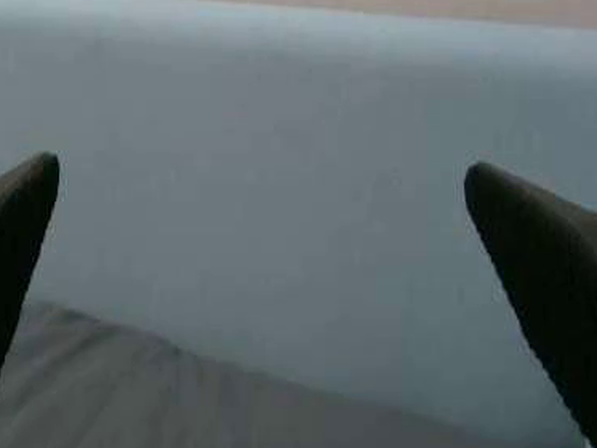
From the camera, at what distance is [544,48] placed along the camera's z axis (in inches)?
24.38

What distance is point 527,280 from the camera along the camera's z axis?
0.373ft

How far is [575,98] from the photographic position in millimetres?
625

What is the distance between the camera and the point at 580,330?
0.331 ft

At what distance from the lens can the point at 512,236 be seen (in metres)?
0.117

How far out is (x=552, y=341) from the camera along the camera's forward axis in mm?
107

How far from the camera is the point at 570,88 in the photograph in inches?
24.55

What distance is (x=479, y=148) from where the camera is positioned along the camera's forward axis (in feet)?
2.119

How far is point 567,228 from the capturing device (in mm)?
103
